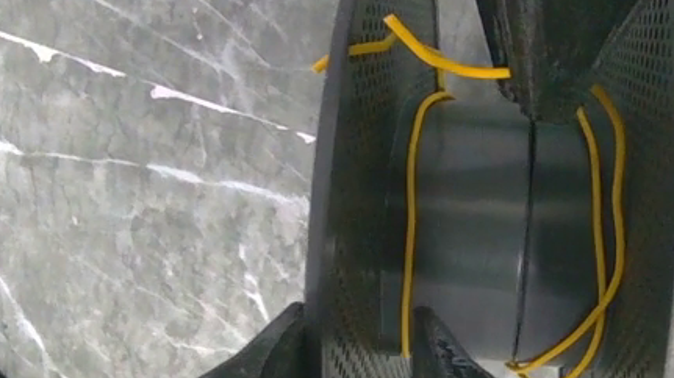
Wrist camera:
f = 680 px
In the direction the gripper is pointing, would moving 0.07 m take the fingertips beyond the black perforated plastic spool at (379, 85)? Yes.
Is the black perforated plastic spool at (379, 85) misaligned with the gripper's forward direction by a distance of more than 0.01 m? Yes.
